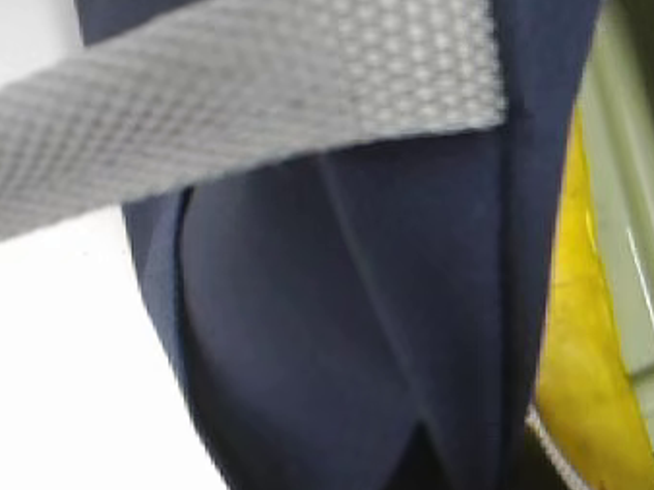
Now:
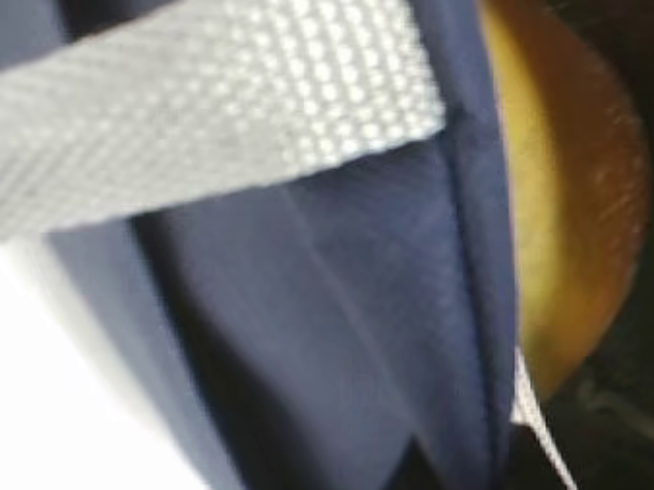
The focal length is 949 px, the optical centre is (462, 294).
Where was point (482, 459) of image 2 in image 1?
moved
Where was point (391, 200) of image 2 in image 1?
moved
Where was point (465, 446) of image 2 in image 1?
moved
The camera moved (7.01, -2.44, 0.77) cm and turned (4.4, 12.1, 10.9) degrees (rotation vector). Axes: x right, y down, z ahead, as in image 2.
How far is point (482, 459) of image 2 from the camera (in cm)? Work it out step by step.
Match in image 1: it moved, so can't triangulate
Estimated depth ≈ 10.1 cm
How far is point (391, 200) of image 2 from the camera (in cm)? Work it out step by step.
Match in image 1: it moved, so can't triangulate
Estimated depth ≈ 9.8 cm
